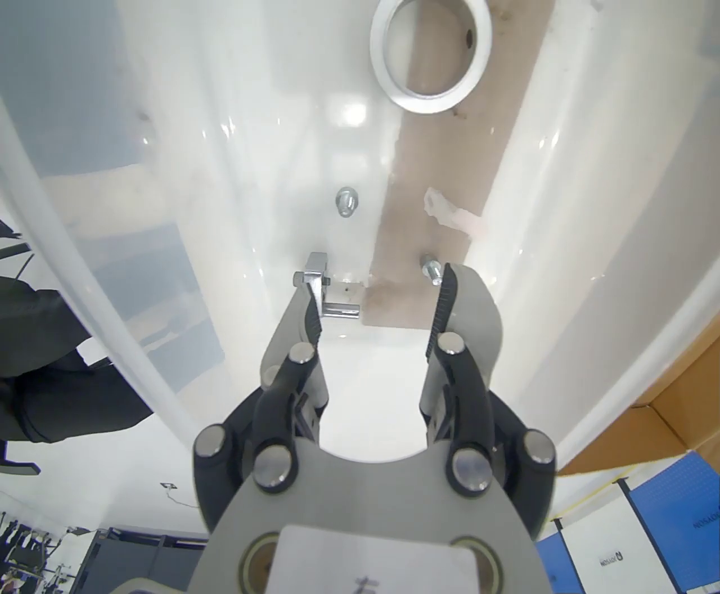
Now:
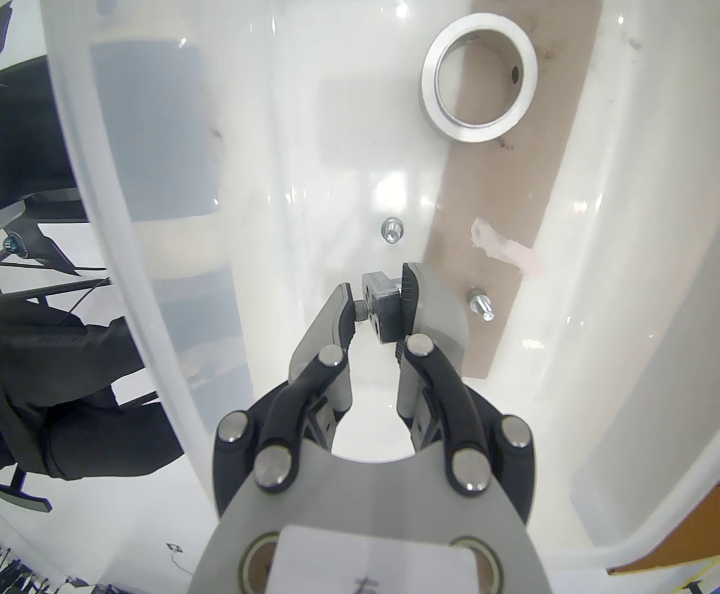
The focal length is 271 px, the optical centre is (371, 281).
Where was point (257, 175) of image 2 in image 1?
[199, 142]
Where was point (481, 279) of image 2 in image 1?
[433, 244]
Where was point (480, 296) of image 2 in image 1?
[432, 261]
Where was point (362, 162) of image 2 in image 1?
[312, 129]
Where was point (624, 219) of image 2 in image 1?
[564, 188]
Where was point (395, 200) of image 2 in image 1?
[347, 170]
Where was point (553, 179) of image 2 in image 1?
[502, 149]
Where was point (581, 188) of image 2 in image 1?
[528, 159]
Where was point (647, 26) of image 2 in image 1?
out of view
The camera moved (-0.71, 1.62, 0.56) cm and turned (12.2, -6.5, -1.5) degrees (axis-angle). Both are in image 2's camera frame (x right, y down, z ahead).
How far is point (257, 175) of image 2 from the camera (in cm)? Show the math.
Same point in image 1: (199, 142)
Lens distortion: too large to triangulate
Depth ≈ 14.4 cm
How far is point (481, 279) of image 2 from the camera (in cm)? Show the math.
Same point in image 1: (433, 244)
Lens distortion: small
With the camera's turn undone = (433, 244) rotated by (-12.2, 6.5, 1.5) degrees = (466, 304)
Disparity in y = 304 - 279 = 25 px
Pixels from centre = 304 - 281 = 23 px
Depth = (focal length * move down - pixels from centre * move ahead) / disparity = (271 * 1.62 - 23 * 0.56) / 25 = (439.02 - 12.88) / 25 = 426.14 / 25 = 17.0 cm
